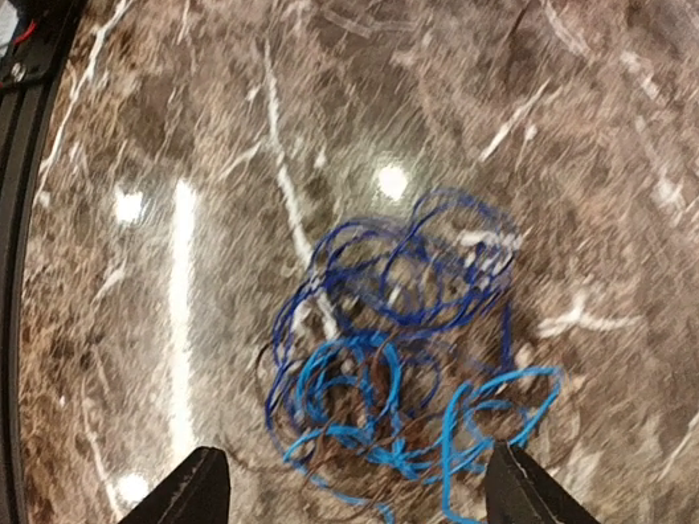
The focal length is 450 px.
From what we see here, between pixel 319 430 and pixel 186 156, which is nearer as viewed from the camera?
pixel 319 430

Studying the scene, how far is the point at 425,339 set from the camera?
9.79 inches

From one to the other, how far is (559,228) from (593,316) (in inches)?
2.31

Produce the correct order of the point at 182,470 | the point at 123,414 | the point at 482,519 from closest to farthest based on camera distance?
1. the point at 182,470
2. the point at 482,519
3. the point at 123,414

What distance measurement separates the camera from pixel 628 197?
26.2cm

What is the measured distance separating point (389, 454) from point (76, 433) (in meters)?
0.197

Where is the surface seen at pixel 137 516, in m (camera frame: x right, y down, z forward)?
(-0.037, 0.045, 0.065)

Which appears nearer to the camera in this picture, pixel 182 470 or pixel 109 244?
pixel 182 470

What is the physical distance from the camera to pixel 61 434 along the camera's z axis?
0.792ft

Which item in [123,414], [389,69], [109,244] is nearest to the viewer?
[123,414]

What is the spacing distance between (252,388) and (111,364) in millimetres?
93

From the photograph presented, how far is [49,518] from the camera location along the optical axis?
0.749 ft

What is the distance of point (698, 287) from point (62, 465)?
1.441 feet

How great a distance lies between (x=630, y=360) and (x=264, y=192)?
0.250 meters

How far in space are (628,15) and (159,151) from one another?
39.3 centimetres

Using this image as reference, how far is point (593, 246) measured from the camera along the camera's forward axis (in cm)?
25.6

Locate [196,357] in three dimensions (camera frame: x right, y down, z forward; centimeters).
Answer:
(-8.9, 5.6, 25.1)

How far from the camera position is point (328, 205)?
26.8 centimetres

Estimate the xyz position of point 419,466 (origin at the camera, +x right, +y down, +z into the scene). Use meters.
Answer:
(0.038, 0.113, 0.233)

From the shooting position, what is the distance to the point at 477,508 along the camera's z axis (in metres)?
0.225

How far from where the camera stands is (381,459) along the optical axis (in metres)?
0.234

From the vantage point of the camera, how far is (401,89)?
0.285m

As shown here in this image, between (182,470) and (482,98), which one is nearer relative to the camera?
(182,470)
